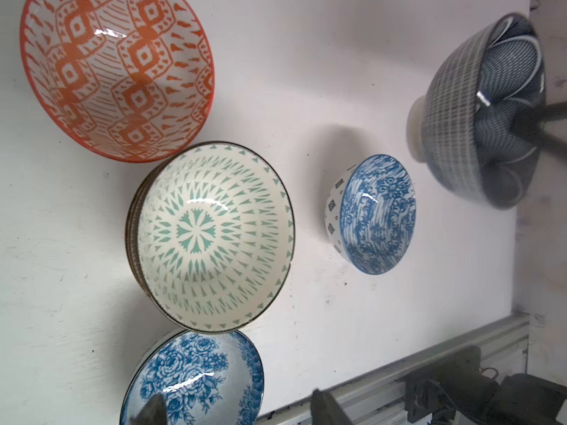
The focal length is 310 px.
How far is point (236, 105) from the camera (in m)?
0.30
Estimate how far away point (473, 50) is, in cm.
19.1
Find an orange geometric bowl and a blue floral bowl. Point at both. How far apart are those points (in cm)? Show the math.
Orange geometric bowl: at (115, 44), depth ≈ 23.4 cm
Blue floral bowl: at (204, 370), depth ≈ 29.3 cm
Offset across the image ≈ 26.0 cm
Depth offset = 29.3 − 23.4 = 5.9 cm
Straight-line distance = √(offset across the image² + depth offset²) = √(26.0² + 5.9²) = 26.7 cm
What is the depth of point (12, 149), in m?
0.22
